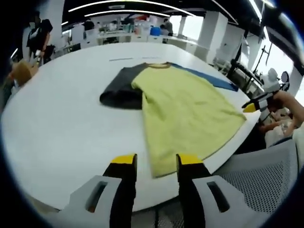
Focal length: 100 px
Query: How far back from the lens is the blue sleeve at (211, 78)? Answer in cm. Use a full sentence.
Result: The image puts the blue sleeve at (211, 78) at a depth of 45 cm.
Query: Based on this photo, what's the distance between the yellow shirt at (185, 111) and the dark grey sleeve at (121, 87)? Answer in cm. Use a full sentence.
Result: Measured in 3D, the distance from the yellow shirt at (185, 111) to the dark grey sleeve at (121, 87) is 18 cm.
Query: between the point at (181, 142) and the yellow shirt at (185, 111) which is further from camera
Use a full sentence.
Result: Between the yellow shirt at (185, 111) and the point at (181, 142), the one that lies farther from the camera is the yellow shirt at (185, 111).
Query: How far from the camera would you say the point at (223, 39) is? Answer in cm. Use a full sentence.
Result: The camera is separated from the point at (223, 39) by 272 cm.
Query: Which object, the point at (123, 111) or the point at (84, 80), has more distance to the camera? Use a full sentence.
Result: Of the point at (123, 111) and the point at (84, 80), the one sitting further away is the point at (84, 80).
